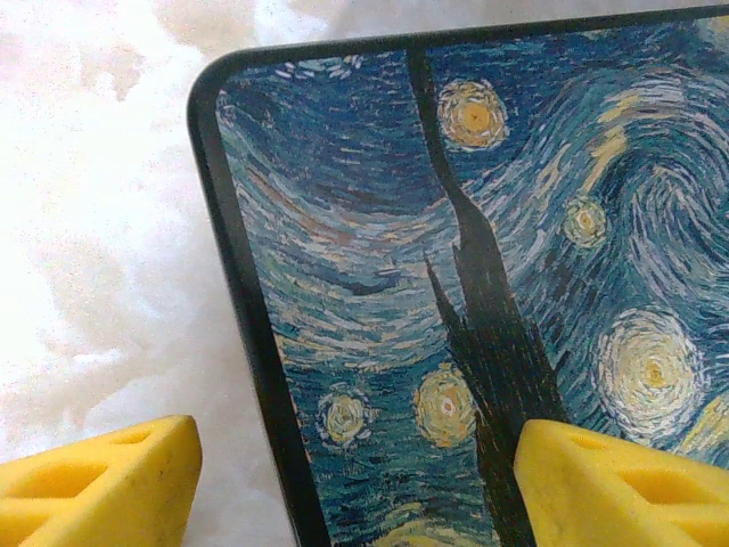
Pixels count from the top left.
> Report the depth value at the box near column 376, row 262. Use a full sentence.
In this image, the depth of the box near column 376, row 262 is roughly 9.2cm.
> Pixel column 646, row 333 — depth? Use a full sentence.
In camera coordinates, pixel column 646, row 333 has a depth of 10.7cm.
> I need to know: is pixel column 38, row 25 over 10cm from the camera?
yep
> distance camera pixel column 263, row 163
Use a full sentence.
In this image, the depth of pixel column 263, row 163 is roughly 8.7cm.
